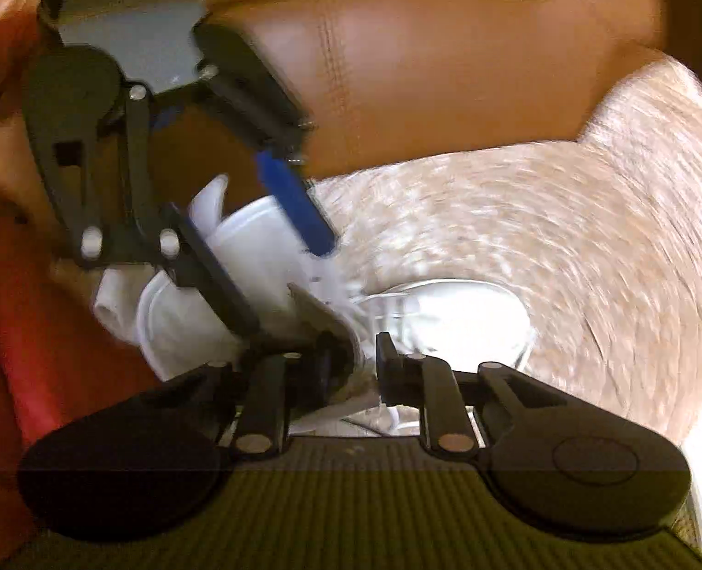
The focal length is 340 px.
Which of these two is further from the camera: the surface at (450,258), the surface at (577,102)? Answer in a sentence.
Comparing the surface at (577,102) and the surface at (450,258), the more distant object is the surface at (577,102).
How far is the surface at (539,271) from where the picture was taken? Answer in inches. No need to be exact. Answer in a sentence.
The surface at (539,271) is at a depth of 14 inches.
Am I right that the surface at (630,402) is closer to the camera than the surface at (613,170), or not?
yep
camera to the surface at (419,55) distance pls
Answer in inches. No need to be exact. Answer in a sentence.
In this image, the depth of the surface at (419,55) is roughly 15 inches.
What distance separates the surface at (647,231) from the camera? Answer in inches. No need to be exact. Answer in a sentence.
The surface at (647,231) appears at a camera distance of 15 inches.
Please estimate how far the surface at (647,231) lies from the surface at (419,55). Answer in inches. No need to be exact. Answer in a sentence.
The surface at (419,55) lies at a distance from the surface at (647,231) of about 17 inches.
